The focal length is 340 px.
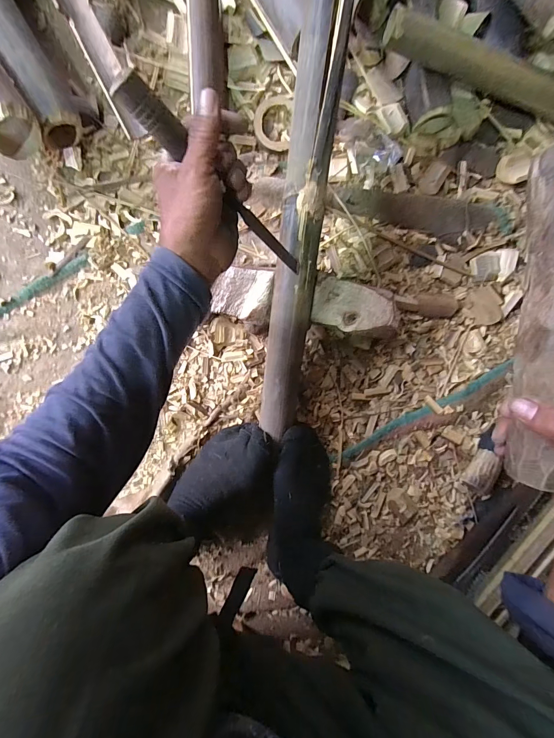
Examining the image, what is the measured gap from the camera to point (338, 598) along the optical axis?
0.342 metres

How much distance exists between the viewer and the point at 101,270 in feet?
1.634

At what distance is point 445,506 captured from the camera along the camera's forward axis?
0.583m

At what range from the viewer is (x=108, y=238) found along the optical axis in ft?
1.616

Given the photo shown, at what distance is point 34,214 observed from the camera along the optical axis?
49.0cm

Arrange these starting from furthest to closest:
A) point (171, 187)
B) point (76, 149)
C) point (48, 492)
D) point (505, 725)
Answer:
point (76, 149) → point (171, 187) → point (48, 492) → point (505, 725)

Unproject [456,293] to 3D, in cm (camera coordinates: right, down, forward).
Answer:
(29.3, -12.3, 55.5)

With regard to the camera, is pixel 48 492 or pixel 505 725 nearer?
pixel 505 725

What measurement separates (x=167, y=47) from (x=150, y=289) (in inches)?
17.37

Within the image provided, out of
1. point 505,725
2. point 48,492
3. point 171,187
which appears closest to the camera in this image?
point 505,725

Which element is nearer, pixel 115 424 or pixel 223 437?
pixel 115 424

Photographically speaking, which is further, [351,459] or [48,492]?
[351,459]

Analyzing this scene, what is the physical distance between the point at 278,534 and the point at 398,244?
0.475m

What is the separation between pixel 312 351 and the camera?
1.771ft

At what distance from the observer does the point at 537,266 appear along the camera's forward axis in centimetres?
24.9

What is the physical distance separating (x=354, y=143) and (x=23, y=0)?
0.485 meters

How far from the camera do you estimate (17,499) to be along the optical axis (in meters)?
0.225

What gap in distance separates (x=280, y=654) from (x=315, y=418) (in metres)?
0.390

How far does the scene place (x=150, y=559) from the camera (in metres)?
0.170

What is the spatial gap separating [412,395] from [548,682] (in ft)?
1.268

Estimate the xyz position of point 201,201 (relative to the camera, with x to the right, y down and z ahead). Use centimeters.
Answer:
(-6.2, -13.8, 28.0)

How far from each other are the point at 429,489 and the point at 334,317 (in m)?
0.338

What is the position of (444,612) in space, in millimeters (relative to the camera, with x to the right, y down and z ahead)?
(131, 191, 266)
